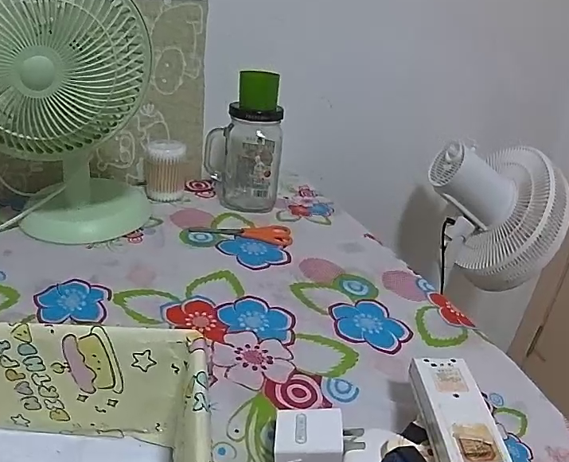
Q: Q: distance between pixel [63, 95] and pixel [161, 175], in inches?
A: approximately 9.7 in
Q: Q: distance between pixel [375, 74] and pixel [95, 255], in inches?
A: approximately 23.0 in
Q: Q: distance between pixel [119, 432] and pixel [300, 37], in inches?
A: approximately 25.8 in
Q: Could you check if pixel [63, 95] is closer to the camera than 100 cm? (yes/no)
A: yes
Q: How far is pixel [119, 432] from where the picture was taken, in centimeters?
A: approximately 28.0 cm
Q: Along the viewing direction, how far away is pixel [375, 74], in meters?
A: approximately 0.838 m
